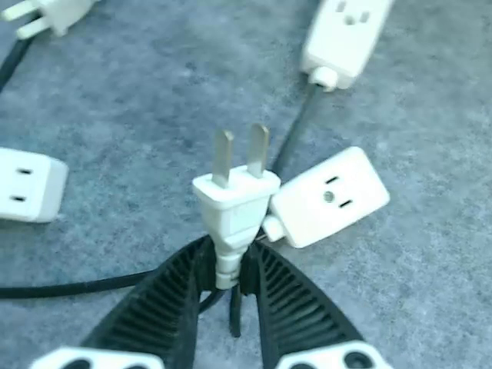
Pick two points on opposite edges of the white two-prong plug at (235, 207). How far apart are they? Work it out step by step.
Actual size ≈ 2.1 cm
Endpoints: (202, 215), (270, 199)
Size in the image = √((270 − 202)² + (215 − 199)²) = 70 px
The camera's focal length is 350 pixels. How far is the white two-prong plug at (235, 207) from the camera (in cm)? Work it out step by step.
Depth = focal length × actual size / size in the image = 350 × 2.1 / 70 = 10.5 cm
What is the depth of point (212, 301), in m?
0.16
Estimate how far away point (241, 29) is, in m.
0.17
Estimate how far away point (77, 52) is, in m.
0.17
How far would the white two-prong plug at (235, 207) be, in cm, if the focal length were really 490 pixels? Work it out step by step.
Depth = focal length × actual size / size in the image = 490 × 2.1 / 70 = 14.7 cm
